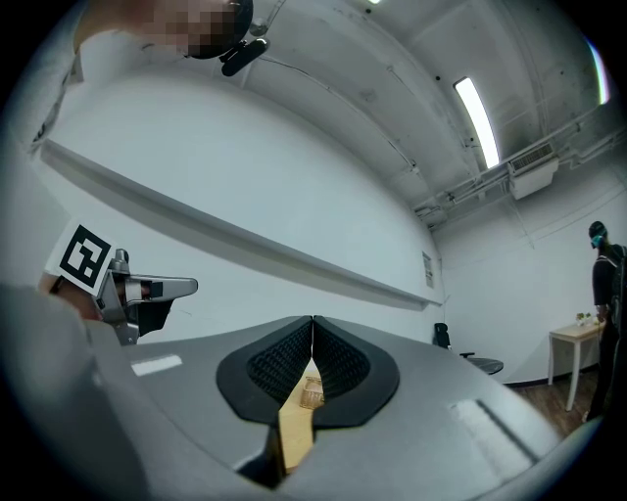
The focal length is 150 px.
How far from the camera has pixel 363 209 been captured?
1.429 metres

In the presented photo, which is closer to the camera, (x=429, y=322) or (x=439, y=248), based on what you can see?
(x=429, y=322)

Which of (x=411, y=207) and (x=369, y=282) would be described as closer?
(x=369, y=282)

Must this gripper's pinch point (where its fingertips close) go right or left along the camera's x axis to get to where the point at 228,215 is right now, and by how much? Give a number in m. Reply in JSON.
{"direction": "left", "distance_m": 0.452}

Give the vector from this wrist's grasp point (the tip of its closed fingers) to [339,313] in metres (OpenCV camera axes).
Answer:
(0.200, 0.485, 0.985)

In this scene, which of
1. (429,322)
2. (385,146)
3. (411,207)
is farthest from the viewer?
(411,207)

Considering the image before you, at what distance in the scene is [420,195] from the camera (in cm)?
212.9

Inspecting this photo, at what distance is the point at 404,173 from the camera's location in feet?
5.827

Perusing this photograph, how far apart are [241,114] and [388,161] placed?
6.114 feet

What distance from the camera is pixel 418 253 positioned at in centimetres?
193.1

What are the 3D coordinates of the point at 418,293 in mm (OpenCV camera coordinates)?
(1304, 601, 1585)

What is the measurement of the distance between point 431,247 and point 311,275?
2702mm

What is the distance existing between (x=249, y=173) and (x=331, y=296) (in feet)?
3.472

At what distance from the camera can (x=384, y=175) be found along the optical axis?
1.986 metres

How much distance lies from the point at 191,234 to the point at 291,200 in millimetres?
662

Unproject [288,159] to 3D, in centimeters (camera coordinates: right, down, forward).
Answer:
(-21.4, -69.4, 109.3)

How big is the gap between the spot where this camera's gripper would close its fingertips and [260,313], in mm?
827

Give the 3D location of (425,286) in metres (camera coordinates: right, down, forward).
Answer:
(1.570, 0.582, 1.770)

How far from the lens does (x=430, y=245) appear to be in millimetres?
2447

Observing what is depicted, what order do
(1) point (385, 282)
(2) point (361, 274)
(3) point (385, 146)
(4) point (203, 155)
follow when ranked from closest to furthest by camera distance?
(4) point (203, 155) → (2) point (361, 274) → (1) point (385, 282) → (3) point (385, 146)

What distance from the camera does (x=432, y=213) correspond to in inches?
94.72

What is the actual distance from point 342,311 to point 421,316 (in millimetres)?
1647

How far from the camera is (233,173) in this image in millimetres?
801

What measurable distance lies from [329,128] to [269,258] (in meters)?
1.731

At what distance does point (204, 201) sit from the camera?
0.662m

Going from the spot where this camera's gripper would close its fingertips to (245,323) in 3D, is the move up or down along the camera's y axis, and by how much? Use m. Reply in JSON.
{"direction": "down", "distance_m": 0.384}
